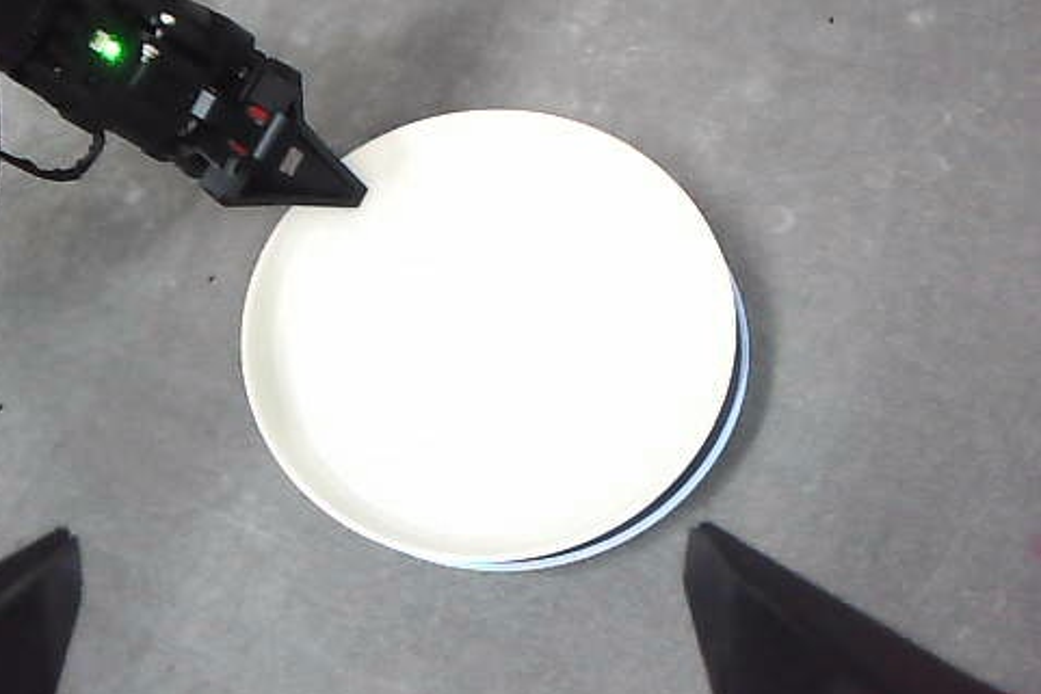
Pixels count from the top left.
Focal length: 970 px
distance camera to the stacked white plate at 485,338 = 43.4 centimetres
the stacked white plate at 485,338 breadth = 21.9 centimetres
